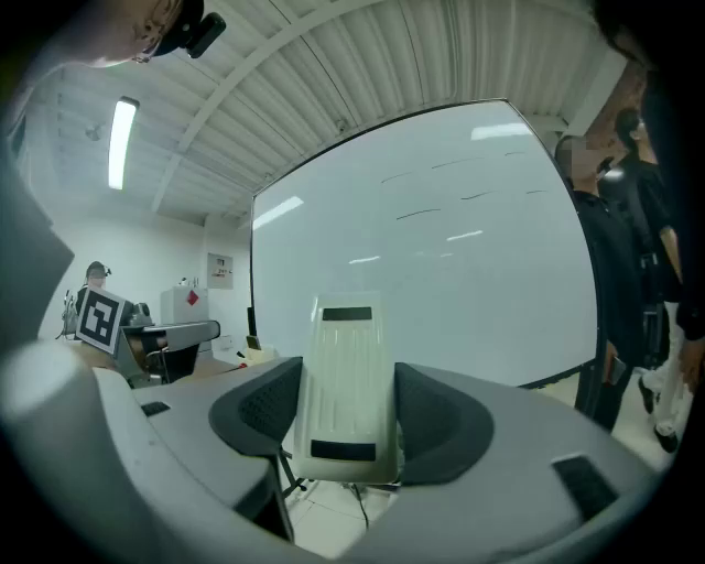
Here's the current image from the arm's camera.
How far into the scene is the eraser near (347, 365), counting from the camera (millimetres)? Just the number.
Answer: 81
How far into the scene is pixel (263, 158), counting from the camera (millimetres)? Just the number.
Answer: 1538
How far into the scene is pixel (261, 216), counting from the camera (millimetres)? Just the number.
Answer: 674
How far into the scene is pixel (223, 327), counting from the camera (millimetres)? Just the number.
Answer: 2205
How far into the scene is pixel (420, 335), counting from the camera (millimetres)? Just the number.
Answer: 379
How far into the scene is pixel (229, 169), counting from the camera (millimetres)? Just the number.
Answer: 1524
